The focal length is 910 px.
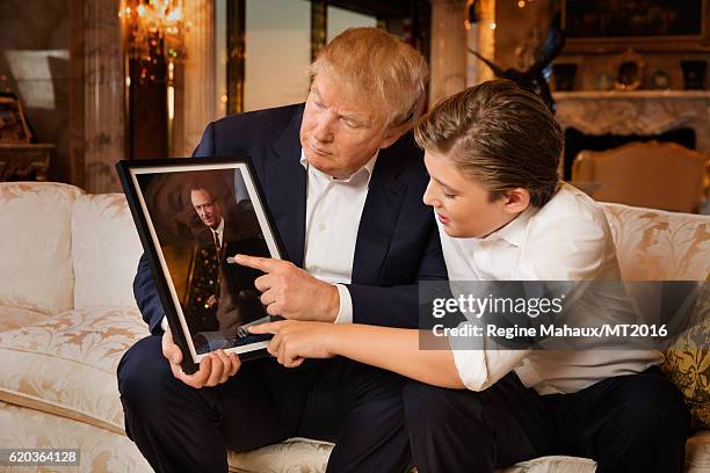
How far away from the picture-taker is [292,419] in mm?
1807

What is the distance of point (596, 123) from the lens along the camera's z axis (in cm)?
847

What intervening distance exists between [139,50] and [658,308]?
5.67 m

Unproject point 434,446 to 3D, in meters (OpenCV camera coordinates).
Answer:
(0.13, 0.35, 1.52)

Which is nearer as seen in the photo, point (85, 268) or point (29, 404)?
point (29, 404)

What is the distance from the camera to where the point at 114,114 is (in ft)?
22.0

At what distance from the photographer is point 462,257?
1795mm

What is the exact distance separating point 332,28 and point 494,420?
7.77m

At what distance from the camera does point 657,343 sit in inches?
71.4

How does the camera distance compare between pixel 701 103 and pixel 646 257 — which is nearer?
pixel 646 257

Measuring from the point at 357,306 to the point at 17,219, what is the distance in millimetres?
1496

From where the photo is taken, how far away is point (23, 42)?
6.51 metres

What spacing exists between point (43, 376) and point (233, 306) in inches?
31.6

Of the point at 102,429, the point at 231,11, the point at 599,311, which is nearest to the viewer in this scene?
the point at 599,311

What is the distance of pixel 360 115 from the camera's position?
1758 millimetres

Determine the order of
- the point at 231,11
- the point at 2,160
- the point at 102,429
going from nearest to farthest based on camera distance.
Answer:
the point at 102,429, the point at 2,160, the point at 231,11

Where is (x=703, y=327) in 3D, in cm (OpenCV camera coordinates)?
(69, 18, 178)

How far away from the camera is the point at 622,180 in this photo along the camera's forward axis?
7438 mm

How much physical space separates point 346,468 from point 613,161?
638 centimetres

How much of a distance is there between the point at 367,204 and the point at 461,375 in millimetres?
516

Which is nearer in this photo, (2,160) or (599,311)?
(599,311)

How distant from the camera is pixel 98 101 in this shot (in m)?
6.69

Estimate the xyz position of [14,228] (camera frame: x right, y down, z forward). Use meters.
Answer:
(-1.05, -0.02, 2.79)
